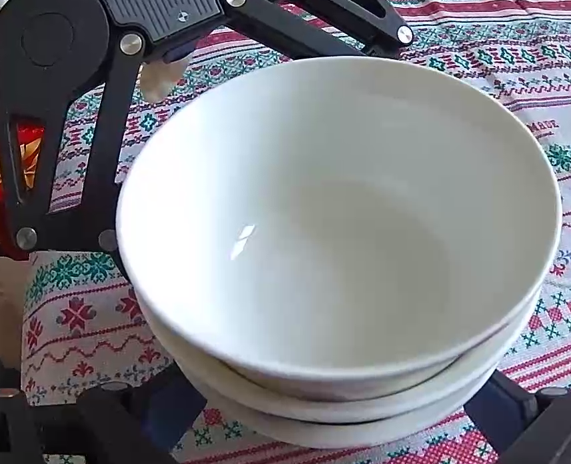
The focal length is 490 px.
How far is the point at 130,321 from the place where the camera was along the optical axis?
0.668 ft

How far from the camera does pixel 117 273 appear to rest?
0.22 meters

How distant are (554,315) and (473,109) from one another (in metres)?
0.11

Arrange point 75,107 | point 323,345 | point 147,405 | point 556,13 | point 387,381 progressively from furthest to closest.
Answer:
point 556,13, point 75,107, point 323,345, point 147,405, point 387,381

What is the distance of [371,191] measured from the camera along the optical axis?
0.506 feet

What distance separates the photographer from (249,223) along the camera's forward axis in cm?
15.3

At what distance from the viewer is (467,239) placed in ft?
0.43

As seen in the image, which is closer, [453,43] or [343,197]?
[343,197]

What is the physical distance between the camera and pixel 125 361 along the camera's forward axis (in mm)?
192

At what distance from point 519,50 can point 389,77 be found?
21.9 cm

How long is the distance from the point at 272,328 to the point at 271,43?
0.10 m

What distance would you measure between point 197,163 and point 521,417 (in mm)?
106

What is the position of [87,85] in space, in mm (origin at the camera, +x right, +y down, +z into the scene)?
(-64, -47, 145)

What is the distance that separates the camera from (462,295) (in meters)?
0.12

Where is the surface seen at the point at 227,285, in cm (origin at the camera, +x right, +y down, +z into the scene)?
(-1.7, 1.5, 14.2)

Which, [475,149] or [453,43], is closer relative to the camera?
[475,149]

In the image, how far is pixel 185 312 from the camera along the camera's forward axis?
0.381 ft

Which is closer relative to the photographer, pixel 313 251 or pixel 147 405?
pixel 147 405

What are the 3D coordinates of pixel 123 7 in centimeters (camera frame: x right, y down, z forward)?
(-5.4, -7.3, 14.5)

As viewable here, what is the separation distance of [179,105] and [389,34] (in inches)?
5.80

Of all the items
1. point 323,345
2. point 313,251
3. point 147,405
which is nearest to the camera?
point 147,405

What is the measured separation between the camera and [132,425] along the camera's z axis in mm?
80

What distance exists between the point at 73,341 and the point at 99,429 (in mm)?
132
